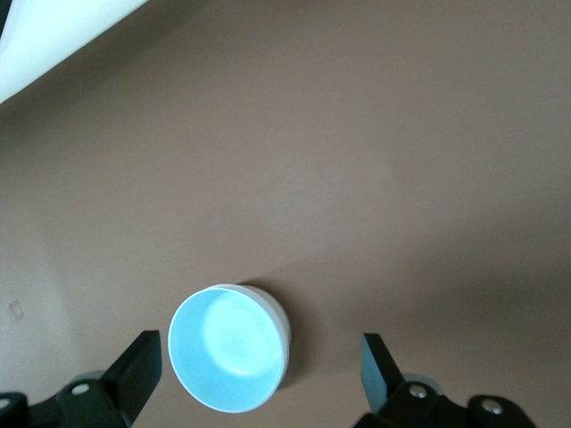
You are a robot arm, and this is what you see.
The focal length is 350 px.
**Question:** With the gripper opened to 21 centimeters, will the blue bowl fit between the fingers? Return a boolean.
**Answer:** True

